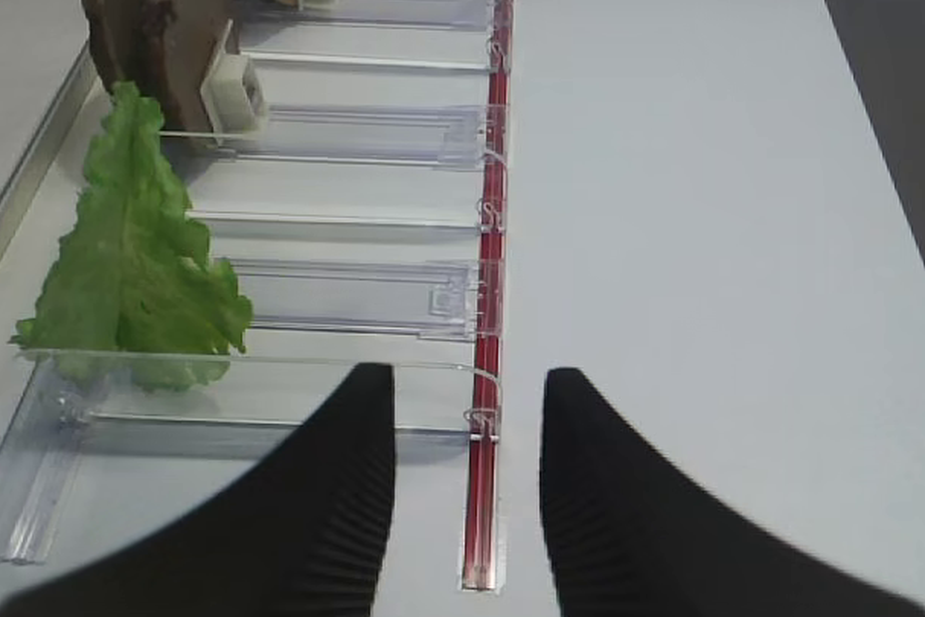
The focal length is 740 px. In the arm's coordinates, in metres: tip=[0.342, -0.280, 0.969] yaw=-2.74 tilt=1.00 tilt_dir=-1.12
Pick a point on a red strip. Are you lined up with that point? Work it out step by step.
Red strip: pixel (482, 494)
Where the gripper would land if lowered vertically: (510, 605)
Gap right in the picture ≈ -0.010 m
Gap up in the picture ≈ 0.039 m
Picture right, in the arm's axes = (cos(yaw), sin(yaw)) = (cos(-2.74), sin(-2.74)) = (-0.920, -0.391)
Picture up, in the arm's axes = (-sin(yaw), cos(yaw)) = (0.391, -0.920)
Move = gap right × picture right + gap up × picture up = -0.010 × (-0.920, -0.391) + 0.039 × (0.391, -0.920) = (0.024, -0.032) m
New position = tip + move = (0.342, -0.280) + (0.024, -0.032) = (0.366, -0.312) m
Length of the move = √(0.024² + (-0.032)²) = 0.040 m
Lined up (within 0.02 m)? 0.040 ≥ 0.02, so no
